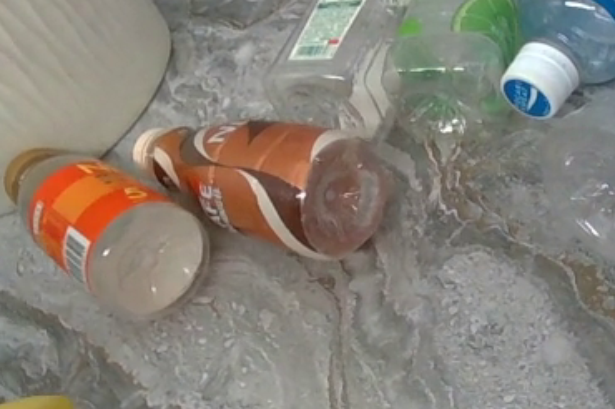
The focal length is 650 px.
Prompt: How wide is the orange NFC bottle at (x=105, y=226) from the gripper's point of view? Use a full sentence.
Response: A grasp on the orange NFC bottle at (x=105, y=226) requires a jaw opening of about 5.6 centimeters.

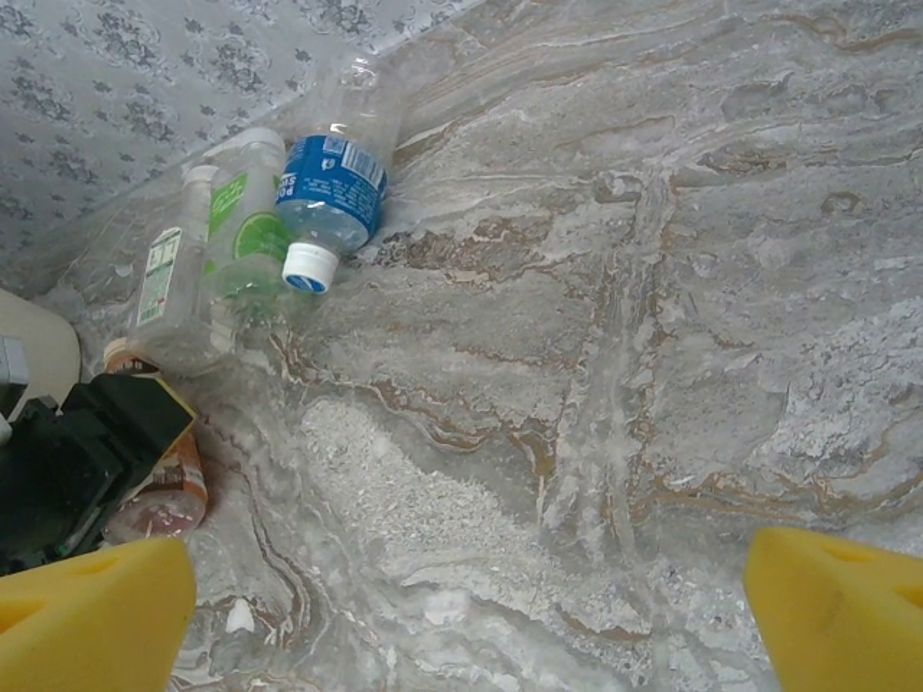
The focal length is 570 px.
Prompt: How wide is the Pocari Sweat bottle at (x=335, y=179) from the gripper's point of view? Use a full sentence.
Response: A grasp on the Pocari Sweat bottle at (x=335, y=179) requires a jaw opening of about 6.2 centimeters.

